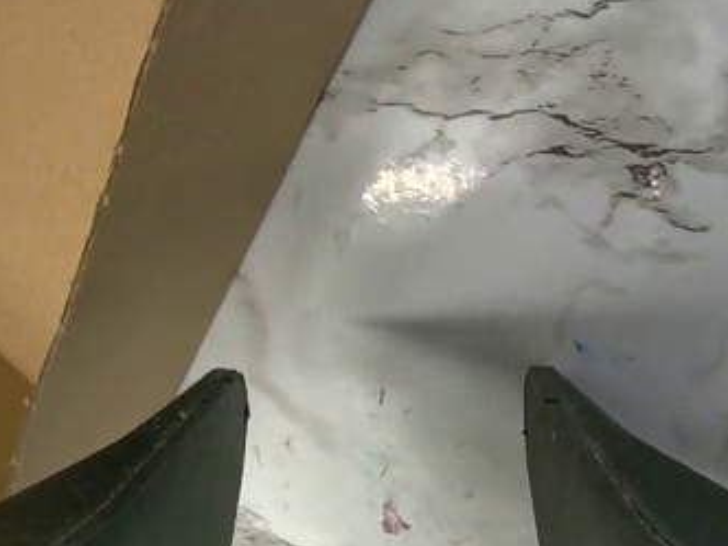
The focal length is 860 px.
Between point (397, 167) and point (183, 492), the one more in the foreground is point (183, 492).
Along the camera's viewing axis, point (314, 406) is 18.3 centimetres out.
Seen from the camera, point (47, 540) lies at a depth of 8.0 centimetres.
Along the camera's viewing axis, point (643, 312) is 13.4 centimetres out.
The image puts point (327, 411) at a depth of 18.1 centimetres.
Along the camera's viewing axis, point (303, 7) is 12.4 centimetres out.
